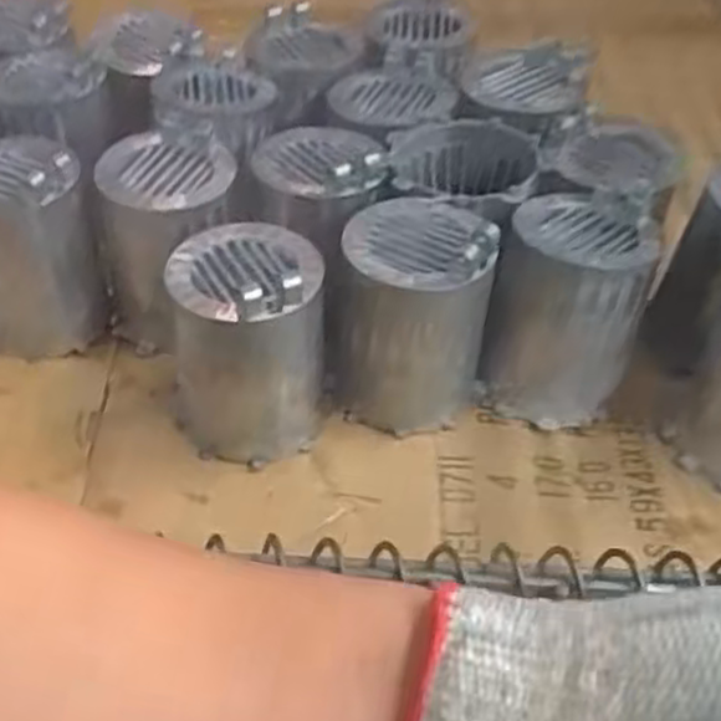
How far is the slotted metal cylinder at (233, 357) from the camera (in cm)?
56.3
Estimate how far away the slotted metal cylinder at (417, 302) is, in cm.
57.1
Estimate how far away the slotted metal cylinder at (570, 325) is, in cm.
58.4
